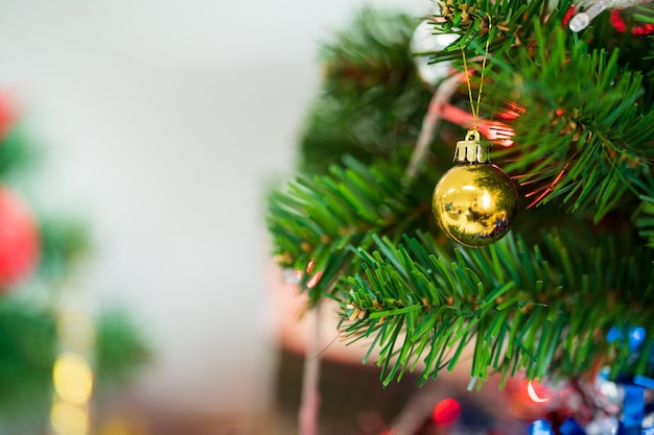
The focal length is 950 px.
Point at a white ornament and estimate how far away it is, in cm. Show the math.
Pixel: (427, 50)
Endpoints: (428, 20), (434, 85)
Apparent size = √((434 - 428)² + (85 - 20)²) = 65 px
Real size ≈ 2.8 cm
Distance = focal length · real size / apparent size = 950 · 2.8 / 65 = 40.9 cm
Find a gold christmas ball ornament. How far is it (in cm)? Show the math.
Pixel: (474, 196)
Endpoints: (470, 130), (477, 246)
Apparent size = √((477 - 470)² + (246 - 130)²) = 116 px
Real size ≈ 4.0 cm
Distance = focal length · real size / apparent size = 950 · 4.0 / 116 = 32.8 cm
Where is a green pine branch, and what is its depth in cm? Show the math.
Pixel: (342, 217)
Endpoints: (273, 250), (438, 173)
Apparent size = √((438 - 273)² + (250 - 173)²) = 182 px
Real size ≈ 7.5 cm
Distance = focal length · real size / apparent size = 950 · 7.5 / 182 = 39.1 cm
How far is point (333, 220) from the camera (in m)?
0.384
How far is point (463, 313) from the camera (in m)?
0.333
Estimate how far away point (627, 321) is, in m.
0.353
